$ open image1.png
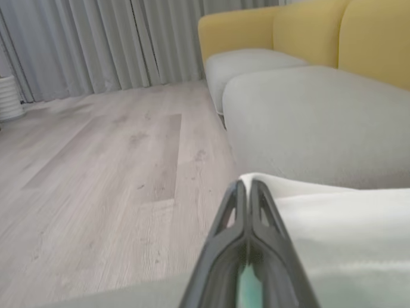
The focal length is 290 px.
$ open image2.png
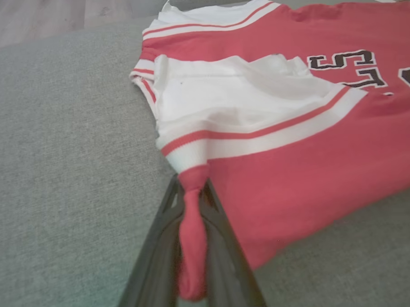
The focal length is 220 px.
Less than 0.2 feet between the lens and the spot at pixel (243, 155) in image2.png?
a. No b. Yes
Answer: a
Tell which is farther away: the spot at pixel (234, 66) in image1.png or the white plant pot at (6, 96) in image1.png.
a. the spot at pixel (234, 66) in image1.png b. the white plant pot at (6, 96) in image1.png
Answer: b
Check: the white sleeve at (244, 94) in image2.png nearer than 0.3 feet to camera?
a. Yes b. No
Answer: b
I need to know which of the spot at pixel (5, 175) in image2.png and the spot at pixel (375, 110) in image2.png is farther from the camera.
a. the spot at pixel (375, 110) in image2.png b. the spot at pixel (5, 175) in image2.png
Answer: a
